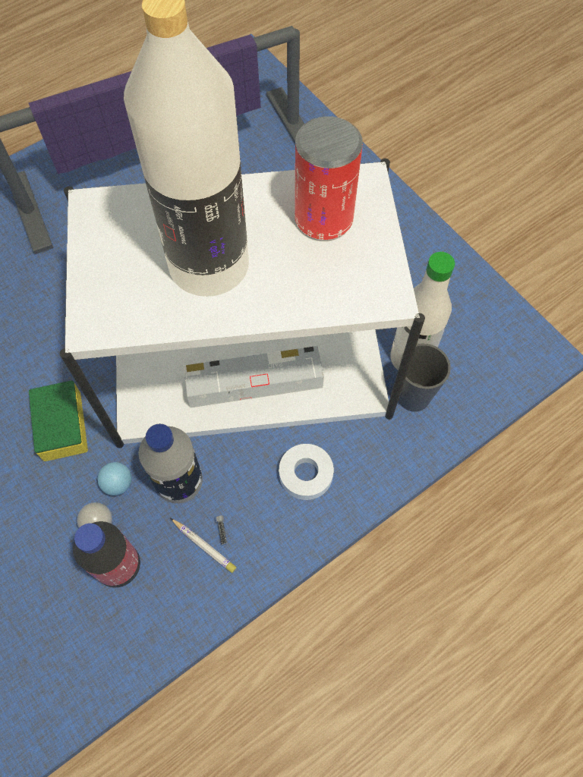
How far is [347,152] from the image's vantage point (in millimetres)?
697

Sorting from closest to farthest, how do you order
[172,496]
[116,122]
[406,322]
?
[406,322] < [172,496] < [116,122]

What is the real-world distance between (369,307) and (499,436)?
1199 mm

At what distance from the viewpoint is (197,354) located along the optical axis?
3.344 feet

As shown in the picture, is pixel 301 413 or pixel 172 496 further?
pixel 301 413

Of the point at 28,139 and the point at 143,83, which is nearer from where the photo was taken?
the point at 143,83

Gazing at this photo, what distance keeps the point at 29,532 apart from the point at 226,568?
259 mm

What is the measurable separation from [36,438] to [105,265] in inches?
11.11

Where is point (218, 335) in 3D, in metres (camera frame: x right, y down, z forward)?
(-0.076, -0.055, 0.750)

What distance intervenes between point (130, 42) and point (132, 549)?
2.139 metres

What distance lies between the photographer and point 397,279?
780mm

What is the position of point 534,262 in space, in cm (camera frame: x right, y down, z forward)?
(69.9, -36.4, 208.6)

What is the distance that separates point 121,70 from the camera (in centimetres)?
241.2

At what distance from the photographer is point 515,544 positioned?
1738 mm

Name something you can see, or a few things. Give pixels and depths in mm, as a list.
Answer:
- pencil [205, 546]: 911 mm
- bottle [189, 152]: 580 mm

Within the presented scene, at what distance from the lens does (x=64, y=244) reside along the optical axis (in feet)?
3.672

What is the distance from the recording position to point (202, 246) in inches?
27.20

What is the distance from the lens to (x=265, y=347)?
1025 millimetres
